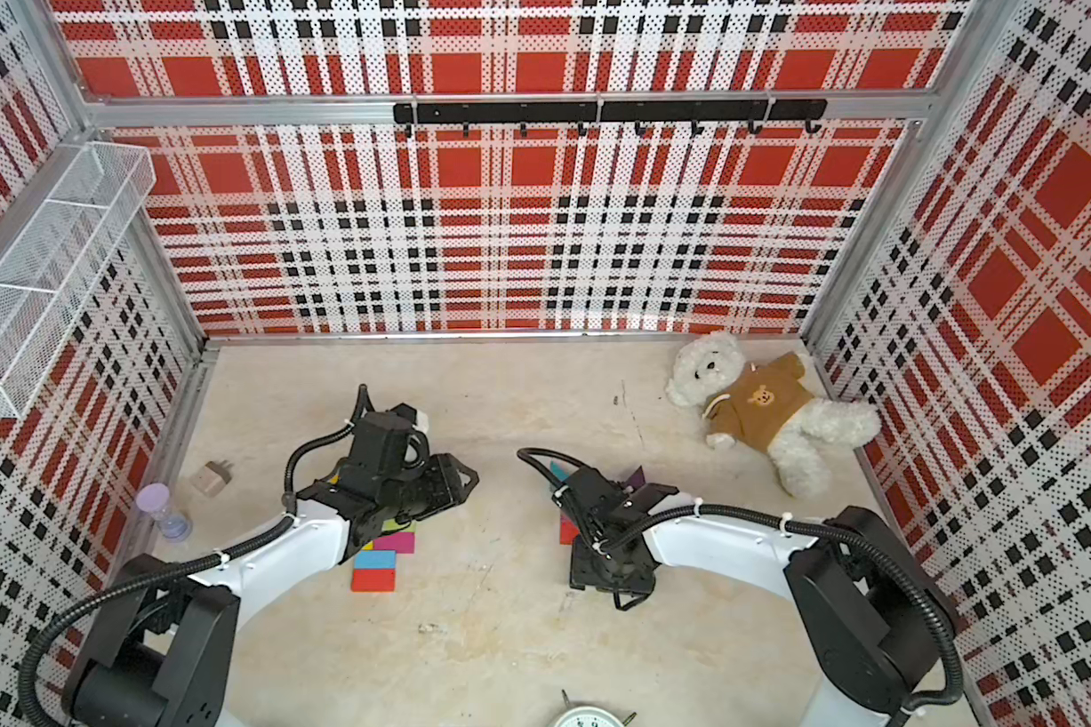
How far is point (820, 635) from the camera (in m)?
0.492
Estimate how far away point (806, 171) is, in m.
1.014
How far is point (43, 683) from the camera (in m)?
0.841
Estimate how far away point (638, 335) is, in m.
1.301
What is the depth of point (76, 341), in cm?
92.7
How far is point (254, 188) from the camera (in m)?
1.032
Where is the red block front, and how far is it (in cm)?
(361, 580), 91.5 cm
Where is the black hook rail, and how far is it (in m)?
(406, 115), 0.899 m
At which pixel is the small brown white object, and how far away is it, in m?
(212, 478), 1.015 m
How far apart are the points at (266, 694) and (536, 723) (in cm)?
34.6
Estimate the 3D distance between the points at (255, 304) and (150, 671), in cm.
88.3
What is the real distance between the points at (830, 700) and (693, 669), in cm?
31.5
